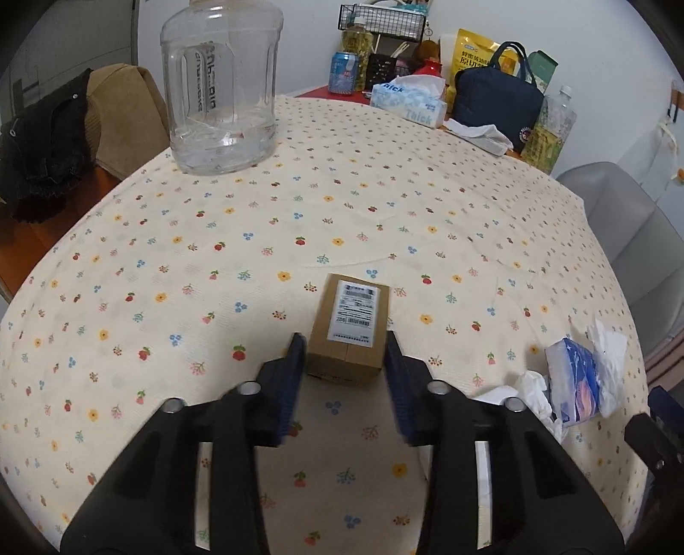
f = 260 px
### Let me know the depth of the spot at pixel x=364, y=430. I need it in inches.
4.1 inches

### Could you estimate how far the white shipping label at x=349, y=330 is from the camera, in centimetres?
10.9 centimetres

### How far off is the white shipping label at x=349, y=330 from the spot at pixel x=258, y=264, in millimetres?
81 millimetres

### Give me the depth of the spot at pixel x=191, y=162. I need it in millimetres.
212 millimetres

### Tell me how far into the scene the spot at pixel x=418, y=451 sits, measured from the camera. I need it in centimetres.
9.9 centimetres

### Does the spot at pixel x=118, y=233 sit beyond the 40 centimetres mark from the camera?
no

